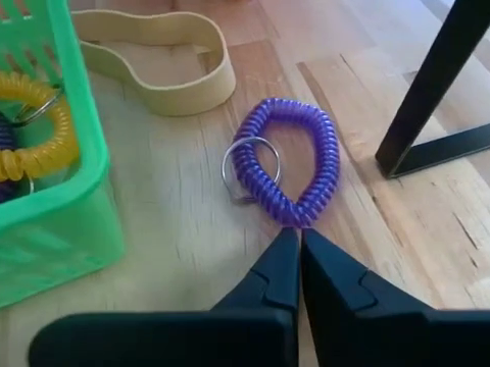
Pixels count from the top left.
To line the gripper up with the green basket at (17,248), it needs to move 0.069 meters left.
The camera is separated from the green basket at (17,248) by 0.075 meters.
